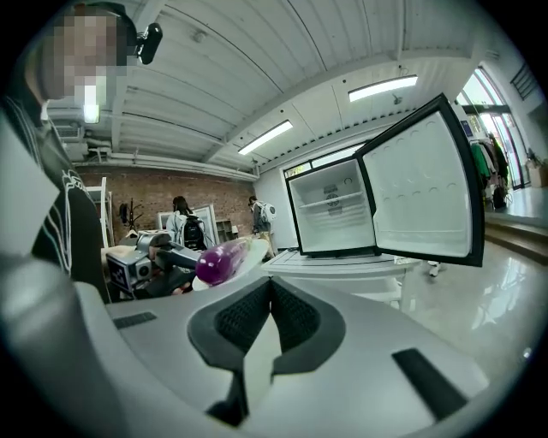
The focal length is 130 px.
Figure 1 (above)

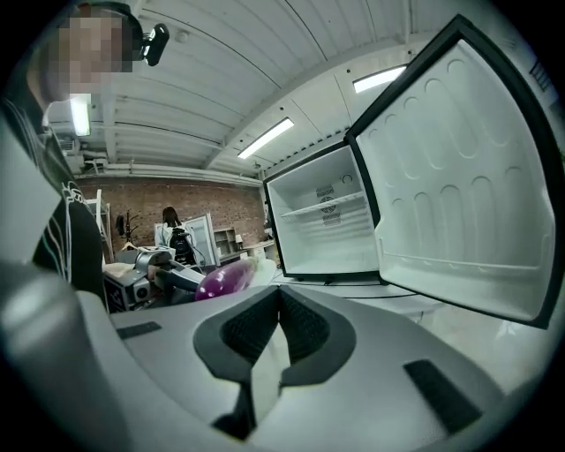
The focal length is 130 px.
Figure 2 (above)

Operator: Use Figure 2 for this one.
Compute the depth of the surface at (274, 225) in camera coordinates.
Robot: roughly 2 feet
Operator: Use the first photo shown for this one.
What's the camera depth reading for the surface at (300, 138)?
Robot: roughly 10 feet
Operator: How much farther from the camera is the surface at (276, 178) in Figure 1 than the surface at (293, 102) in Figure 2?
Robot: 7 feet
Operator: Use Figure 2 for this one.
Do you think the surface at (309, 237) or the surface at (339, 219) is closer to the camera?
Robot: the surface at (339, 219)
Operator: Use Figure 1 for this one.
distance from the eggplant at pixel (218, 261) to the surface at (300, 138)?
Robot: roughly 12 feet
